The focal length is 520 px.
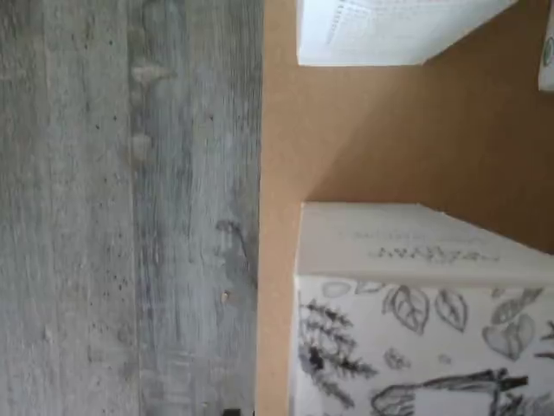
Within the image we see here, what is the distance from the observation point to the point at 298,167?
28.7cm

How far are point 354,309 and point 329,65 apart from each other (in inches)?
7.79

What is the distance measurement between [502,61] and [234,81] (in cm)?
16.6

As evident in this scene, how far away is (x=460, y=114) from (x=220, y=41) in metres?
0.16

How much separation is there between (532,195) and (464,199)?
3.6 cm

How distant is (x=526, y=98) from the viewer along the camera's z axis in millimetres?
275

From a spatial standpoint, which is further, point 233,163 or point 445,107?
point 233,163

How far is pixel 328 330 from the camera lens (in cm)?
10.6

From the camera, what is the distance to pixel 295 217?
0.953 ft

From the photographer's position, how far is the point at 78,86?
0.35 meters

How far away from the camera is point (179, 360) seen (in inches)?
14.88

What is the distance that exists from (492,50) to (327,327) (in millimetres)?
223

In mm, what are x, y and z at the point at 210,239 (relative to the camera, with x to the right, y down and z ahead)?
(-52, 15, 365)

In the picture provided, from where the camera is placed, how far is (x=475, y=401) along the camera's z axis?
4.08 inches

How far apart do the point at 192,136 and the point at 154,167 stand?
1.33 inches

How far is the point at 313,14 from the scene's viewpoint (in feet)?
0.55

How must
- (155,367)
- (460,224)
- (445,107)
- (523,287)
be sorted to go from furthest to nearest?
(155,367) > (445,107) > (460,224) > (523,287)

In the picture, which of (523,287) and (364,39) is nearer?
(523,287)

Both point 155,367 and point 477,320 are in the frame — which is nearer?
point 477,320

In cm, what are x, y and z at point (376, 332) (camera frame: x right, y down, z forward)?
(1.8, 2.3, 10.5)

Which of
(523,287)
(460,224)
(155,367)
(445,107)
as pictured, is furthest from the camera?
(155,367)

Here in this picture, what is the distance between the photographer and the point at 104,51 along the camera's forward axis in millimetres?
347

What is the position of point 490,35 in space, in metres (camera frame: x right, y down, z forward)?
(0.107, -0.094, 0.272)
